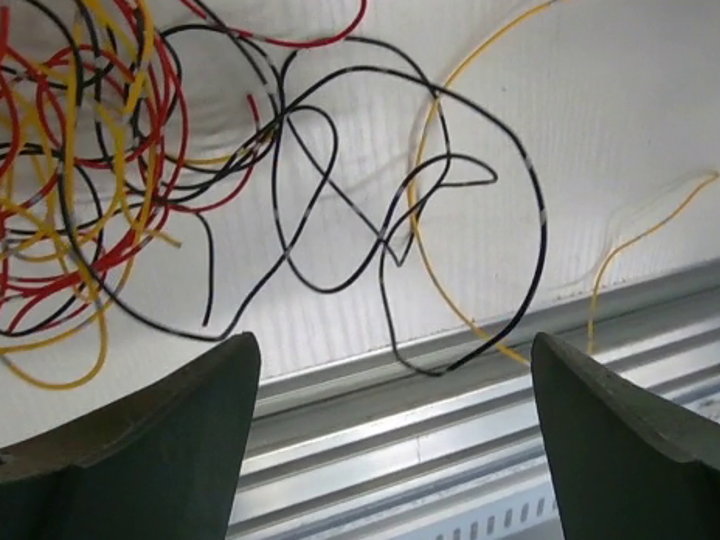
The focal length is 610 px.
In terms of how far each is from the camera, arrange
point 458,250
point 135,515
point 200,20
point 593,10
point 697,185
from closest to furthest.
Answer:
point 135,515, point 200,20, point 593,10, point 458,250, point 697,185

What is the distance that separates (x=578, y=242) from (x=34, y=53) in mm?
216

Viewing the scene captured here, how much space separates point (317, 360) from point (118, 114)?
12.3 centimetres

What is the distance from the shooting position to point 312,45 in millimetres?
191

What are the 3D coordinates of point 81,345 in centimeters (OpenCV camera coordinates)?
(-10.0, 2.7, 21.6)

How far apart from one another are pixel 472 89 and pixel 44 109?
13.6 centimetres

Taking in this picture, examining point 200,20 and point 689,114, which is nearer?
point 200,20

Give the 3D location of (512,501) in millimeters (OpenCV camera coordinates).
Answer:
(88, 138, 351)

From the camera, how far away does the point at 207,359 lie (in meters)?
0.124

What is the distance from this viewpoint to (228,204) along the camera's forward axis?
0.682 feet

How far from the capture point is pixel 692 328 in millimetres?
324

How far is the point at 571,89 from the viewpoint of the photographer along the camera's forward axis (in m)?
0.228

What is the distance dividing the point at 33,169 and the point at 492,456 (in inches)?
10.07

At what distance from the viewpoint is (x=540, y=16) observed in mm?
210

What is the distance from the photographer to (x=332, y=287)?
238 millimetres

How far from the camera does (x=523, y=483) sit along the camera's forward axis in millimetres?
345

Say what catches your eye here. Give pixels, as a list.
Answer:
- cables (24, 128)

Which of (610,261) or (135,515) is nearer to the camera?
(135,515)
